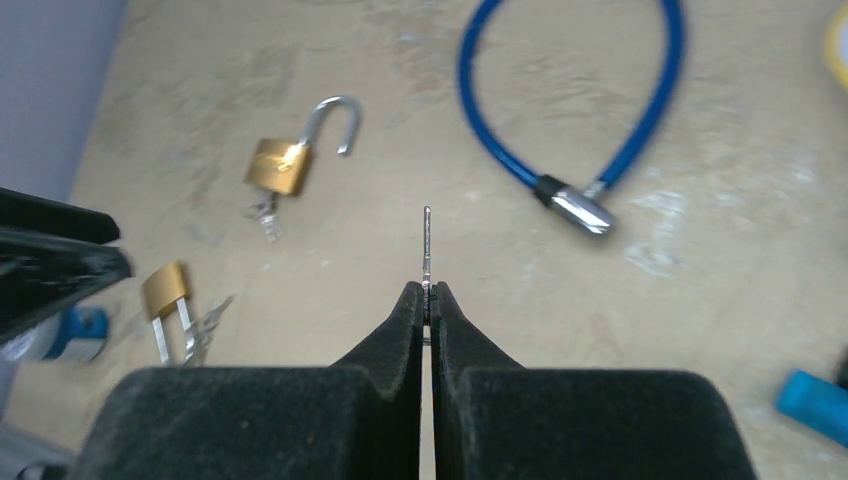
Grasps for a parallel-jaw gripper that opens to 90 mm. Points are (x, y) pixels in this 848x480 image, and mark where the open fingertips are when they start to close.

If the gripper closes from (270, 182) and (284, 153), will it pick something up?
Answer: No

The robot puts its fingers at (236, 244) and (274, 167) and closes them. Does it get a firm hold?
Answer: No

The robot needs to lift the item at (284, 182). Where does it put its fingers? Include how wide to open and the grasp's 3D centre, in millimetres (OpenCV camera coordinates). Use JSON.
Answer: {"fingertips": [[282, 133], [289, 207]], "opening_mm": 88, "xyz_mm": [-150, -80, 444]}

